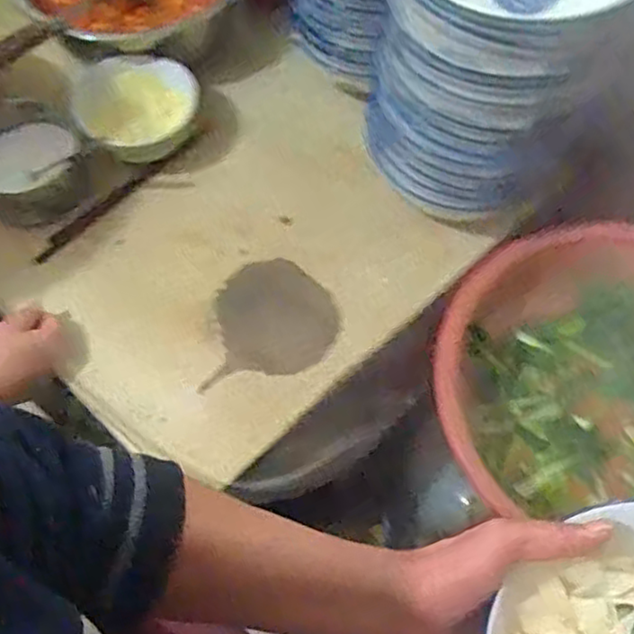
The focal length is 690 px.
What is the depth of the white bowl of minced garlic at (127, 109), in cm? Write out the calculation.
Edge pixels: (70, 108), (200, 108)
Actual span ≈ 15.4 cm
Apparent span = 200 - 70 = 130 px
Depth = focal length · actual span / apparent span = 690 · 15.4 / 130 = 81.7 cm
